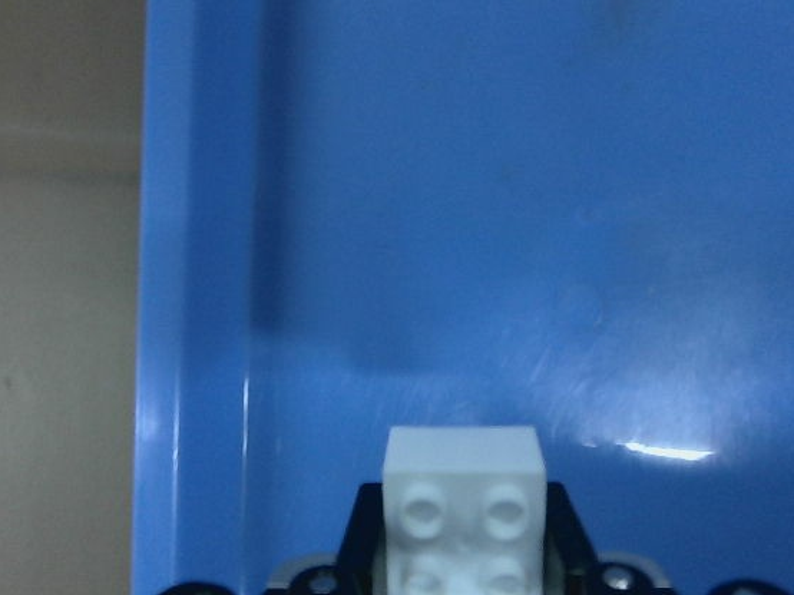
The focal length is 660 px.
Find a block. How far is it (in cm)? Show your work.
Pixel: (465, 489)
Opposite edges: (386, 519), (543, 519)
Span in the image = 543 − 386 = 157 px
True span ≈ 3.0 cm
Depth = focal length × true span ÷ span in the image = 660 × 3.0 ÷ 157 = 12.6 cm
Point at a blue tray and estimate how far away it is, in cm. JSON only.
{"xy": [472, 178], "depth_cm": 21.3}
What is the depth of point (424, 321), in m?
0.205
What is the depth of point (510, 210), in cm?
22.0
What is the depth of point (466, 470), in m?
0.130
